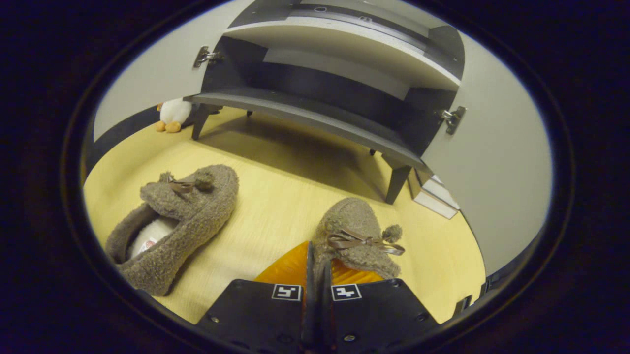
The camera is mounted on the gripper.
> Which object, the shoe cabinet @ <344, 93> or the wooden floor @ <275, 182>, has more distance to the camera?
shoe cabinet
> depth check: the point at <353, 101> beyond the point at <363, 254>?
Yes.
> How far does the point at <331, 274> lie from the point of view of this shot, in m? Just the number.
0.082
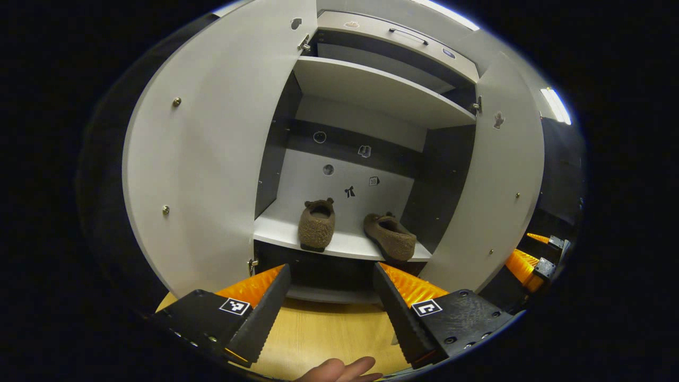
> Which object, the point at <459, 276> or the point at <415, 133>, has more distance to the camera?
point at <415, 133>
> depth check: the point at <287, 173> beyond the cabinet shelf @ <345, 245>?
Yes.
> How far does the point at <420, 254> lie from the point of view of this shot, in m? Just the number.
0.410
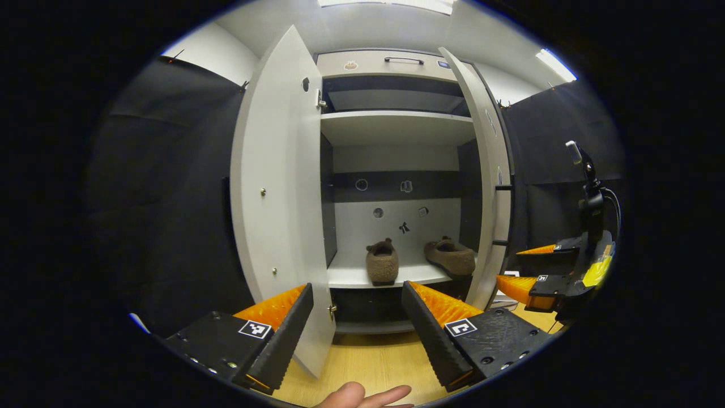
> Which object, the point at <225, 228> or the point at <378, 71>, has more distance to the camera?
point at <225, 228>
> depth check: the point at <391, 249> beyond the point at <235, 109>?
No.
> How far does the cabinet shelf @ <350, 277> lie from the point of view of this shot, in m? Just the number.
0.453
